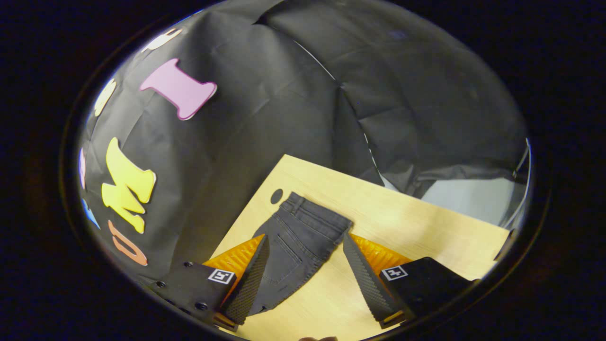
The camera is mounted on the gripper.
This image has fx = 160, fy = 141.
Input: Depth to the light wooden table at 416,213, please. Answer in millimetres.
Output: 166 millimetres
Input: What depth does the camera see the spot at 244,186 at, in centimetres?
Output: 54.2 centimetres
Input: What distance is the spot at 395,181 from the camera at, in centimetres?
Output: 81.3 centimetres
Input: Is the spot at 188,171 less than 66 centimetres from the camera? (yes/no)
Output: yes
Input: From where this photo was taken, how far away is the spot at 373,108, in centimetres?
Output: 58.0 centimetres
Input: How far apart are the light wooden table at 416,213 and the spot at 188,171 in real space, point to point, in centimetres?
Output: 58.4 centimetres
